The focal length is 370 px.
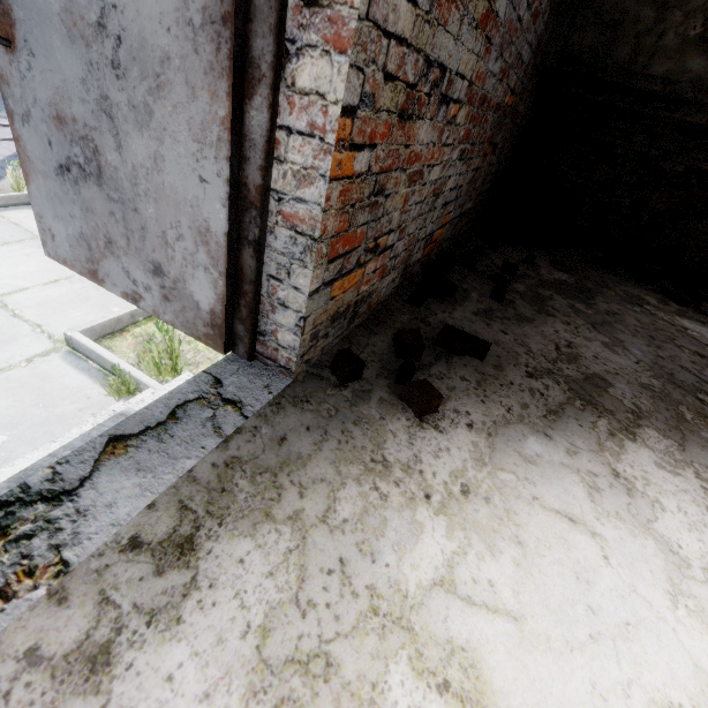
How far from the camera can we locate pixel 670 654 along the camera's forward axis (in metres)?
1.01

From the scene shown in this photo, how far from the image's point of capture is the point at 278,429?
132 cm

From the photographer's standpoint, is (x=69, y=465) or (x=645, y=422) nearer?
(x=69, y=465)

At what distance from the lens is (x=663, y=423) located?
1941 millimetres

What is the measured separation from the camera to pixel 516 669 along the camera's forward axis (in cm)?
90

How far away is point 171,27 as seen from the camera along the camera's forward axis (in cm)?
103

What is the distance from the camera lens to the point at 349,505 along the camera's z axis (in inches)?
45.0

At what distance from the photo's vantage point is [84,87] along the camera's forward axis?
126 centimetres

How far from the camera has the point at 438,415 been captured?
158cm

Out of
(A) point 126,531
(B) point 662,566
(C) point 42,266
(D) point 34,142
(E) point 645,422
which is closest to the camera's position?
(A) point 126,531

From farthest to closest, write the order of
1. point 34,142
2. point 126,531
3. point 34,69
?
1. point 34,142
2. point 34,69
3. point 126,531

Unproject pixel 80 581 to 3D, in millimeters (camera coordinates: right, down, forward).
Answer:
(-626, 520, 833)

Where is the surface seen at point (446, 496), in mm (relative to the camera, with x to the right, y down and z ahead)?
(315, 486, 1257)

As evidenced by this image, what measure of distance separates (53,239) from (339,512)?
1.85 metres

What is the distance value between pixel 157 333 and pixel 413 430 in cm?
289

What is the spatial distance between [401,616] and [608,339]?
2.55m

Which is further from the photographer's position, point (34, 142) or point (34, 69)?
point (34, 142)

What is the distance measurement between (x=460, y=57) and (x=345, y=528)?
1.94 meters

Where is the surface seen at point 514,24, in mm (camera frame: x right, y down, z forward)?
(934, -1912, 2167)

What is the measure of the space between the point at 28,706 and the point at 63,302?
12.2 feet

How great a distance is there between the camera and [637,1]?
2997mm

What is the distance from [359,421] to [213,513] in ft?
2.01

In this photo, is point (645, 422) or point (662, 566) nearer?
point (662, 566)
